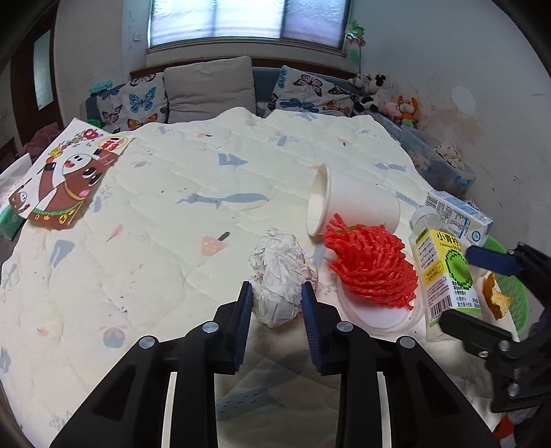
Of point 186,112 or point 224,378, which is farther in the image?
point 186,112

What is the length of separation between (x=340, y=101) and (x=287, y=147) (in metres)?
1.29

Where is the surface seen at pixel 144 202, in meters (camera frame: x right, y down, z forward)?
(-0.162, -0.040, 0.225)

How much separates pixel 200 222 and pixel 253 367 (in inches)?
5.84

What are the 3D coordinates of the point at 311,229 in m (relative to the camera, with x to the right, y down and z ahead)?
(0.036, -0.005, 0.211)

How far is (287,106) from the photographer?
1227 mm

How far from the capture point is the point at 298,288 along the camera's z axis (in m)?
0.12

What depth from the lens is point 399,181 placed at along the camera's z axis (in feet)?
1.05

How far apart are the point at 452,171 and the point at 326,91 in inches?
39.18

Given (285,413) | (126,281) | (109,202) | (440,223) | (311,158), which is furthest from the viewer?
(311,158)

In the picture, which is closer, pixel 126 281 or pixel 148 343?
pixel 148 343

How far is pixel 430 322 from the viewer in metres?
0.15

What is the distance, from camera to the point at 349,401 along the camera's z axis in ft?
0.14

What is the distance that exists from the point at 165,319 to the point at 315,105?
4.837 ft

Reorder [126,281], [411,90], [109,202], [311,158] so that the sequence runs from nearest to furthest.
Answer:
[126,281] < [109,202] < [311,158] < [411,90]

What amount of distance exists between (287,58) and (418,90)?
130.6 centimetres

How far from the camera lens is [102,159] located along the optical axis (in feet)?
0.90

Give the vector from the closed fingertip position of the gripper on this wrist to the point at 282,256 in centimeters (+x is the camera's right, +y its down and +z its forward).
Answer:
(0.5, -2.2, -0.8)

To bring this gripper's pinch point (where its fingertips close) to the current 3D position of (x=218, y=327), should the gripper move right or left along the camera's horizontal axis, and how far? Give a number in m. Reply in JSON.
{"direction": "left", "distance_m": 0.022}

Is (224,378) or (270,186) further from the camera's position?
(270,186)

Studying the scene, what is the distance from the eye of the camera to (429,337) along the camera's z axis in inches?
5.64

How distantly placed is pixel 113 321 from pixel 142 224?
0.368 feet

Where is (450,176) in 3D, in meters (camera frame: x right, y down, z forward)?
(0.786, -0.260, 0.681)

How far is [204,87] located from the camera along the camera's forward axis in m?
1.06

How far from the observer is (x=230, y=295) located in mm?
164

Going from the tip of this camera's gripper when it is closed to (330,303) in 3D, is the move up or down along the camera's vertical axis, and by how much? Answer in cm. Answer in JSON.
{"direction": "down", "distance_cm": 2.3}

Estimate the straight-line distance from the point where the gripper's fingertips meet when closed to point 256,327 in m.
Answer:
0.04
